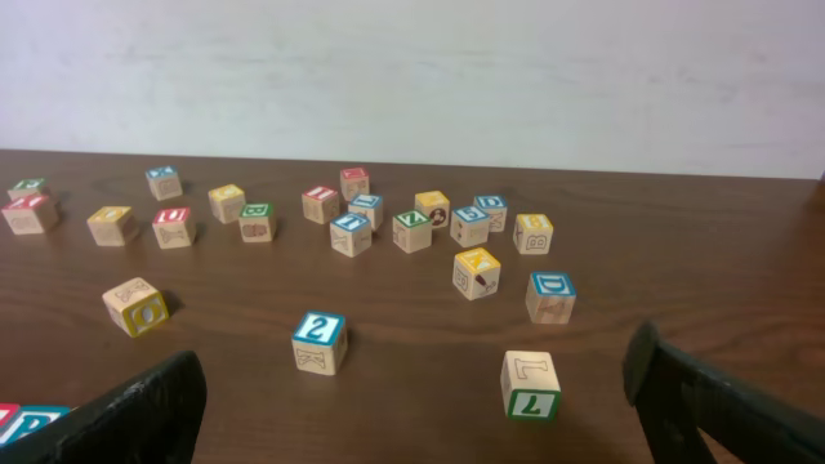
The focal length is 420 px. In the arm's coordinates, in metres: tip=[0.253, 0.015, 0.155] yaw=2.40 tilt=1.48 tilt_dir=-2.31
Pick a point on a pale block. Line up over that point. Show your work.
Pale block: pixel (531, 391)
Spot straight below the gripper: below the picture
Error right in the picture ~ 0.076 m
Error up in the picture ~ 0.109 m
Picture right, in the arm's axes = (cos(yaw), sin(yaw)) = (cos(2.40), sin(2.40)) = (-0.737, 0.675)
Picture up, in the arm's axes = (-sin(yaw), cos(yaw)) = (-0.675, -0.737)
Move = error right * picture right + error up * picture up = 0.076 * (-0.737, 0.675) + 0.109 * (-0.675, -0.737) = (-0.130, -0.029) m
New position = tip + move = (0.253, 0.015) + (-0.130, -0.029) = (0.123, -0.014) m
Length of the move = sqrt((-0.130)**2 + (-0.029)**2) = 0.133 m
Already lined up (within 0.02 m)? 0.133 >= 0.02, so no
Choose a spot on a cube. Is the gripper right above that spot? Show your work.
Cube: pixel (133, 300)
Spot straight below the gripper: below the picture
Error right in the picture ~ -0.207 m
Error up in the picture ~ 0.178 m
Picture right, in the arm's axes = (cos(yaw), sin(yaw)) = (cos(2.40), sin(2.40)) = (-0.737, 0.675)
Picture up, in the arm's axes = (-sin(yaw), cos(yaw)) = (-0.675, -0.737)
Move = error right * picture right + error up * picture up = -0.207 * (-0.737, 0.675) + 0.178 * (-0.675, -0.737) = (0.032, -0.271) m
New position = tip + move = (0.253, 0.015) + (0.032, -0.271) = (0.285, -0.256) m
Length of the move = sqrt(0.032**2 + (-0.271)**2) = 0.273 m
Lined up (within 0.02 m)? 0.273 >= 0.02, so no
